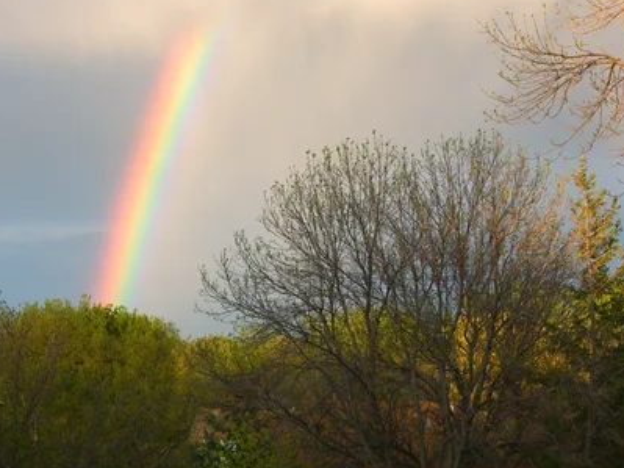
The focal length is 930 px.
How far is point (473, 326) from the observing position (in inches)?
910

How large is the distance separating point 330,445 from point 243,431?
257 centimetres

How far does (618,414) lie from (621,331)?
23.1 ft

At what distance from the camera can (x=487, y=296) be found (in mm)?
22855

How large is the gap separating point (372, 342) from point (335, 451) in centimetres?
309

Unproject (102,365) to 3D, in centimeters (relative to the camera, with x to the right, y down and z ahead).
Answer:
(-962, 604, 4229)

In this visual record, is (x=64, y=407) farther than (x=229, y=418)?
Yes

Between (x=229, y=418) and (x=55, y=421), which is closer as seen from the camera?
(x=229, y=418)

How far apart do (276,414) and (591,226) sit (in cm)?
1704

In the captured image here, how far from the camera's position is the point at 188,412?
37.7 m

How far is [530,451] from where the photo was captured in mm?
23033

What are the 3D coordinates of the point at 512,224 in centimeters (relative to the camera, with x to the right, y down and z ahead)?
(507, -24, 2384)

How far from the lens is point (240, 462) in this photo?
22.0 metres

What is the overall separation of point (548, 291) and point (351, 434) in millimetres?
6287

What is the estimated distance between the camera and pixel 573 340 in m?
25.1

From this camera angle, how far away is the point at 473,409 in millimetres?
21851

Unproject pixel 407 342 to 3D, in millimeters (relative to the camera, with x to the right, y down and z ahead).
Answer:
(2361, 2678, 23229)

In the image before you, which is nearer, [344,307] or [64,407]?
[344,307]

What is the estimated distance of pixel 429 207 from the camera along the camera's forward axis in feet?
80.3

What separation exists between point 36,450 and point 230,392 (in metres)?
7.36

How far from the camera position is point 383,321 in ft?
82.6
